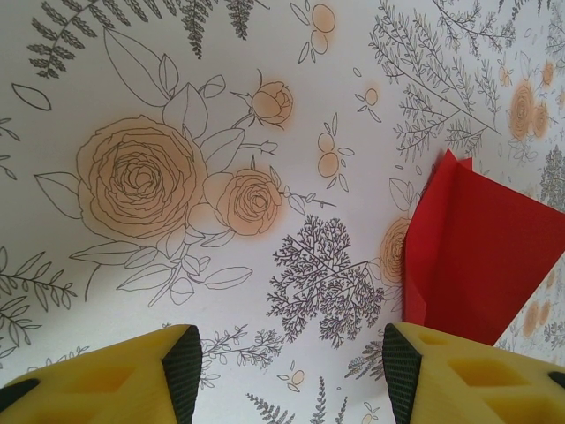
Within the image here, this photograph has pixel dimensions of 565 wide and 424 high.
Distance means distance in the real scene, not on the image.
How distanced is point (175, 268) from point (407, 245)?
0.14m

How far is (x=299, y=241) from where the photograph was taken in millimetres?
154

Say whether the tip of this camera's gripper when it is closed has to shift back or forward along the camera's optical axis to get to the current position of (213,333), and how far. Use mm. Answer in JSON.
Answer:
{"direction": "forward", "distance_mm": 40}

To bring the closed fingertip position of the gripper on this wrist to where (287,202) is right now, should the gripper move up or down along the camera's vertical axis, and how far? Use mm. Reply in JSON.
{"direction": "up", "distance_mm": 39}

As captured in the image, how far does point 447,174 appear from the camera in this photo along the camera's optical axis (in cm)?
21.4

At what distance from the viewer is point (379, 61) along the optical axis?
167mm

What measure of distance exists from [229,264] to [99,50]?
8.2 centimetres

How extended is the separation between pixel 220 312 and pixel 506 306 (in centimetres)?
15.6

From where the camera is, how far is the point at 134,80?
105 mm

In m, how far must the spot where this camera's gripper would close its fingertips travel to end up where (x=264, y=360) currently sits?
0.07

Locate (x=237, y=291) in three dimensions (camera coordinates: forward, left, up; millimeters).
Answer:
(138, 19, -31)

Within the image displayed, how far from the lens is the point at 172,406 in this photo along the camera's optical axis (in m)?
0.07

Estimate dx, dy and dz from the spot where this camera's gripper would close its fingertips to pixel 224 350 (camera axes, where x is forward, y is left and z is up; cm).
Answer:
(4.5, 2.6, -2.1)

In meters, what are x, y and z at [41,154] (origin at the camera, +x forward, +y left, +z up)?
(0.094, 0.067, 0.016)

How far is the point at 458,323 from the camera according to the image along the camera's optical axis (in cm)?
20.4

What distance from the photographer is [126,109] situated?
0.10 m

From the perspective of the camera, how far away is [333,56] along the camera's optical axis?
0.15 meters

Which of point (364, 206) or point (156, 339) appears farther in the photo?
point (364, 206)

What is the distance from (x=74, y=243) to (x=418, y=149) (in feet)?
0.57

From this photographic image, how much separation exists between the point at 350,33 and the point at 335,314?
13.4 centimetres

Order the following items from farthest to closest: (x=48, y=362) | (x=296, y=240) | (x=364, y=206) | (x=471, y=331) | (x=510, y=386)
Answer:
(x=471, y=331) → (x=364, y=206) → (x=296, y=240) → (x=48, y=362) → (x=510, y=386)

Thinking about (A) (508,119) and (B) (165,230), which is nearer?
(B) (165,230)

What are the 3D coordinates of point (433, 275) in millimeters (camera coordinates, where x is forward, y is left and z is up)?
(219, -94, -40)

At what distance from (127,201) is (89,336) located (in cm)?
4.4

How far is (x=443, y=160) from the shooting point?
213mm

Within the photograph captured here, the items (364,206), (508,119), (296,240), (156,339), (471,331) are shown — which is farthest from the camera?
(508,119)

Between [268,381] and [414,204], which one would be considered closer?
[268,381]
